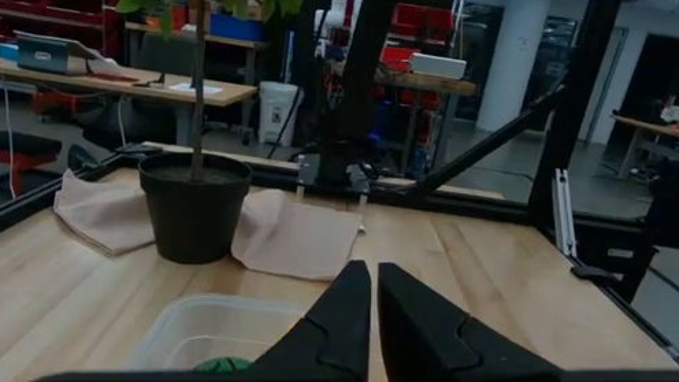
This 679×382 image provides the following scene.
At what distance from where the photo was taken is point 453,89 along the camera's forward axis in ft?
8.142

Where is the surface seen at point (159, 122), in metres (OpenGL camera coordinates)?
(-1.053, 0.398, -2.601)

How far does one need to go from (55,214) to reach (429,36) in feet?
9.802

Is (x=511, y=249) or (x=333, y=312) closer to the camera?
(x=333, y=312)

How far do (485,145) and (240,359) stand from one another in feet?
1.944

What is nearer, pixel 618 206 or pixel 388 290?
pixel 388 290

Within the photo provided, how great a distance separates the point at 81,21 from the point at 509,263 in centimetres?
490.2

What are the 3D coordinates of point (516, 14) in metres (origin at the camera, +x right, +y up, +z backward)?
(2.001, 1.986, -5.092)

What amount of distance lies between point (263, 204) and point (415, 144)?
10.194 ft

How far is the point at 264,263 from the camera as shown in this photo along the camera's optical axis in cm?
49.8

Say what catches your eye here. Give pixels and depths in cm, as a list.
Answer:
- tupperware (222, 333): 27.7 cm

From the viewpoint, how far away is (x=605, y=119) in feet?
17.869

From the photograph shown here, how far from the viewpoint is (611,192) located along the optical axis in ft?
14.761

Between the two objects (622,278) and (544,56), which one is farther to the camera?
(544,56)

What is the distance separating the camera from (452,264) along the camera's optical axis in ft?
1.904

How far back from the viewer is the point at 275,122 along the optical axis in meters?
4.297

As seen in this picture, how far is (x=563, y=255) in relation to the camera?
675 millimetres

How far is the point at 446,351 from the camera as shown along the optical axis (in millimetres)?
63
